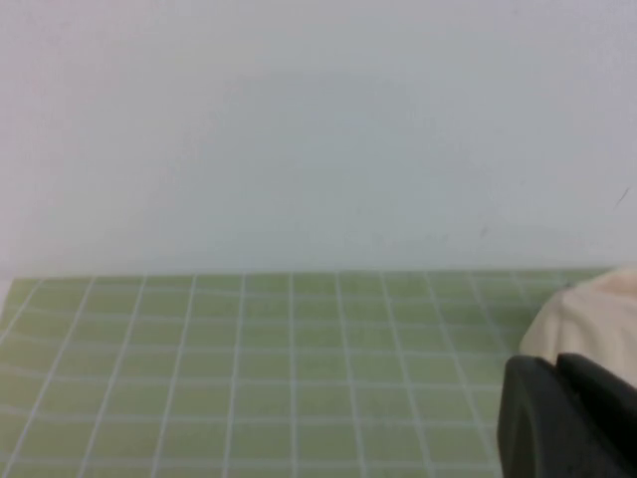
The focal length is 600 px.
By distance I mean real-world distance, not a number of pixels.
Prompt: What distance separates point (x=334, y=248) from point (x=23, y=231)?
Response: 30.6 cm

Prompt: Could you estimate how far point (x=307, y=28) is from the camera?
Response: 51.0 cm

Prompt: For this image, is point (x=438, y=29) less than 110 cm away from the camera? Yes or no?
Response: yes

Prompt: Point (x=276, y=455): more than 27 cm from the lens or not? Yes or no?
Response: yes

